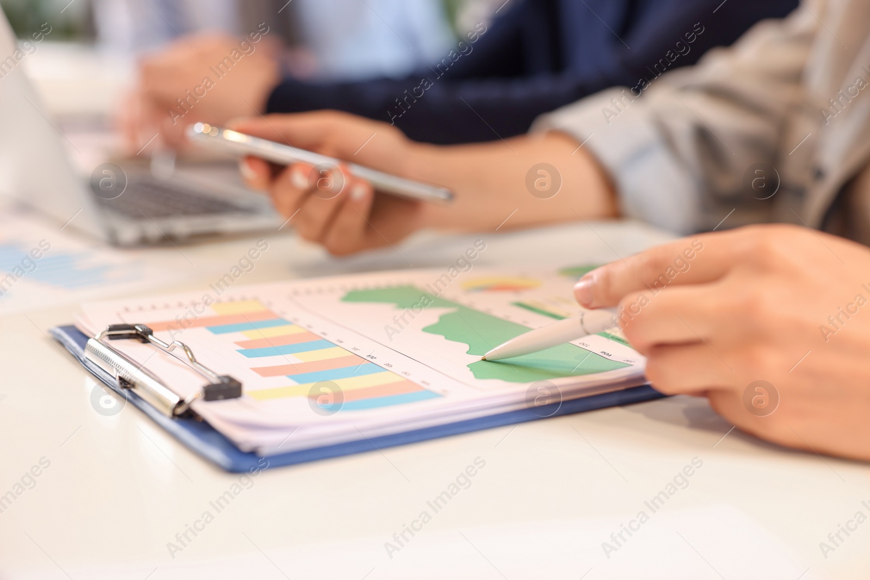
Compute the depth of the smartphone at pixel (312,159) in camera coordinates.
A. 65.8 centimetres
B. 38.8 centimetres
A. 65.8 centimetres
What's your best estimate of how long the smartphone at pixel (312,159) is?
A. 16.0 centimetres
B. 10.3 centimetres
A. 16.0 centimetres
